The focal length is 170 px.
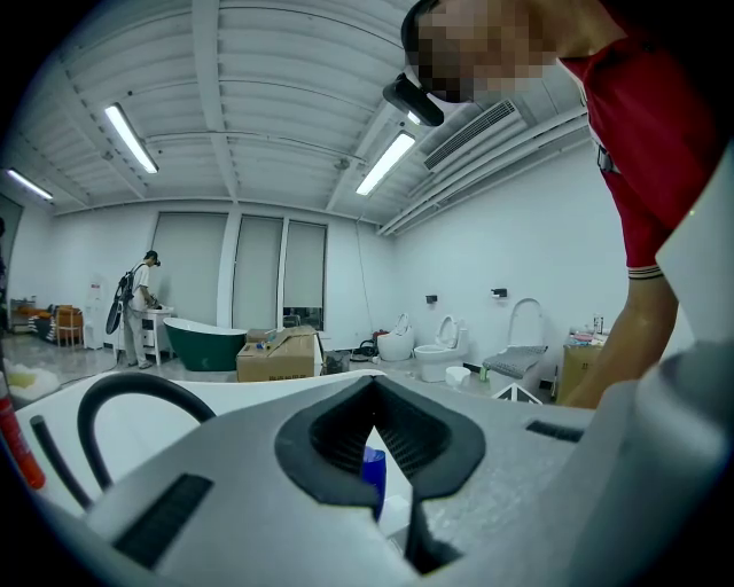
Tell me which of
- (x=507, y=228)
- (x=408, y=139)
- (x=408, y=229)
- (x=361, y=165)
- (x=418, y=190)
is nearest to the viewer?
(x=408, y=139)

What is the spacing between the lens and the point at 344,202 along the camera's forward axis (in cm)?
326.1

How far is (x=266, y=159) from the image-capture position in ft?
6.447

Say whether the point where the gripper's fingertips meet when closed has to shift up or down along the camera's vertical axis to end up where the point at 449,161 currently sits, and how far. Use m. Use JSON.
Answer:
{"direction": "up", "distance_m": 1.763}

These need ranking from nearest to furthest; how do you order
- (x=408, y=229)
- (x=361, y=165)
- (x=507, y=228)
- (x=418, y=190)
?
1. (x=507, y=228)
2. (x=361, y=165)
3. (x=418, y=190)
4. (x=408, y=229)

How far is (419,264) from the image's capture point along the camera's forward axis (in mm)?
3390

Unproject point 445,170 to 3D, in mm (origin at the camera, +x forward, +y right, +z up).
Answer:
(2059, 1098, 1760)

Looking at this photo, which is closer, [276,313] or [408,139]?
[408,139]

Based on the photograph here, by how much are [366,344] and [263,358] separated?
224.9cm

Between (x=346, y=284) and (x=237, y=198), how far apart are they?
8.823 feet

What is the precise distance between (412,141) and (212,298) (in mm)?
3828

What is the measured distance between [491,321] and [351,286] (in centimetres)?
258.6

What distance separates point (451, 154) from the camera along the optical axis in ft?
5.526

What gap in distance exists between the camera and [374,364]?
108.43 inches

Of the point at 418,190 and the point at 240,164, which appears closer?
the point at 240,164

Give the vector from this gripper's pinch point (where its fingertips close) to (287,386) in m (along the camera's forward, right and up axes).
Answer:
(0.580, -0.379, -0.377)

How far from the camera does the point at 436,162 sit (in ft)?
6.167

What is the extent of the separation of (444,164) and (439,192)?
1.855 ft

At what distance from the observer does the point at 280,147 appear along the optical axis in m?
1.791

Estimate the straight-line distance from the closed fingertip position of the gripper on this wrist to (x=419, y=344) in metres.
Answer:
3.509

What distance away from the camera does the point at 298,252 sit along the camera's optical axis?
3.243 metres

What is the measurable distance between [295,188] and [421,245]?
2.642 meters

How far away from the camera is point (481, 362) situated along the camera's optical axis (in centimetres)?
214.8

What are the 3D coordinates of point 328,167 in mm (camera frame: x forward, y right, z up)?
(2306, -623, 1936)

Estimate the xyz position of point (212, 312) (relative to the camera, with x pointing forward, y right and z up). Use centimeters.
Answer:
(246.2, -278.2, -35.3)

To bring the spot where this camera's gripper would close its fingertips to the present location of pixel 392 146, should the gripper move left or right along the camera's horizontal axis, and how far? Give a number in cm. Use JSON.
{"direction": "right", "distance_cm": 25.8}

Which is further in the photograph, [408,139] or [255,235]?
[255,235]
